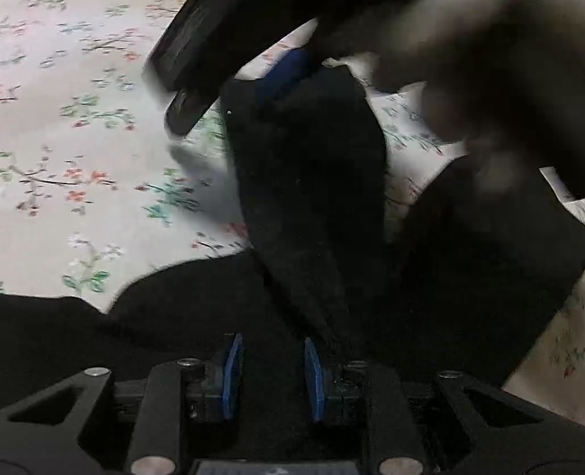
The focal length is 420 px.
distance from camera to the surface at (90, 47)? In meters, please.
about 0.268m

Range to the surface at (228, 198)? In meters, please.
about 0.220m

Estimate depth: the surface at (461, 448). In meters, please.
about 0.069m

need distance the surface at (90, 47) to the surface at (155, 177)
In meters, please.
about 0.143m

